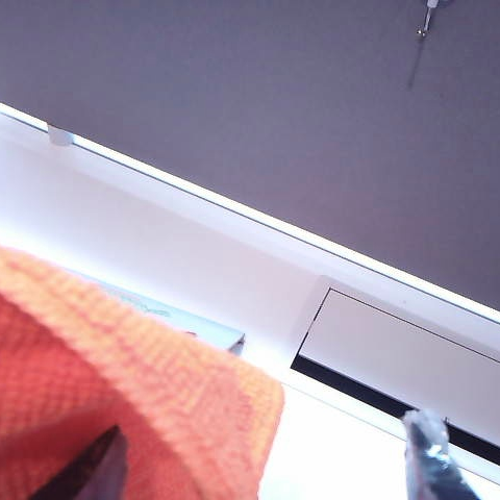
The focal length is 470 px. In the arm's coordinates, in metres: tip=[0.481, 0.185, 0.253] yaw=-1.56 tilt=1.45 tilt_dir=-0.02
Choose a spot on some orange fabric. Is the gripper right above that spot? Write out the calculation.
Orange fabric: at (98, 397)
Going straight down, the gripper lands: below the picture
Gap right in the picture ≈ -0.032 m
Gap up in the picture ≈ -0.001 m
Picture right, in the arm's axes = (cos(yaw), sin(yaw)) = (cos(-1.56), sin(-1.56)) = (0.011, -1.000)
Picture up, in the arm's axes = (-sin(yaw), cos(yaw)) = (1.000, 0.011)
Move = gap right × picture right + gap up × picture up = -0.032 × (0.011, -1.000) + (-0.001) × (1.000, 0.011) = (-0.001, 0.032) m
Target = tip + move = (0.481, 0.185) + (-0.001, 0.032) = (0.480, 0.217) m
Distance to move = √((-0.001)² + 0.032²) = 0.032 m
Lined up (within 0.02 m)? 0.032 ≥ 0.02, so no
